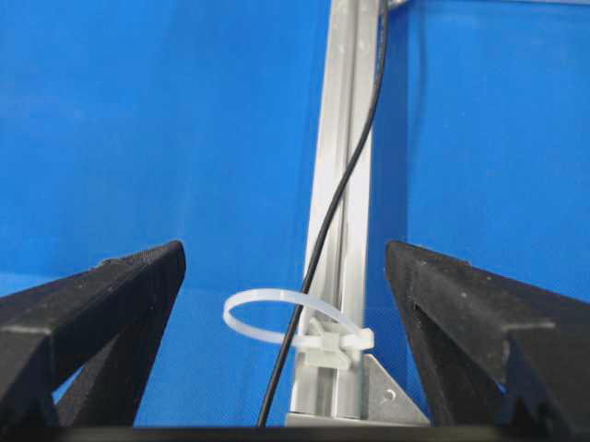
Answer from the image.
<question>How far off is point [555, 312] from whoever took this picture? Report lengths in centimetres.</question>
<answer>9.0 centimetres or so.</answer>
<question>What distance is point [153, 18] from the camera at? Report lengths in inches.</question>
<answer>The camera is 16.3 inches from point [153, 18].</answer>
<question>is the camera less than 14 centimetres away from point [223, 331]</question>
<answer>no</answer>
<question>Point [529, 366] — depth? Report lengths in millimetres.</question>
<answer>I'd estimate 77 millimetres.</answer>
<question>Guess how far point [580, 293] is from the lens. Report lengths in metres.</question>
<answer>Around 0.305 metres.</answer>
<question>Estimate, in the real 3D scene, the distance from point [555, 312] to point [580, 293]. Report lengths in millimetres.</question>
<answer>Looks like 241 millimetres.</answer>
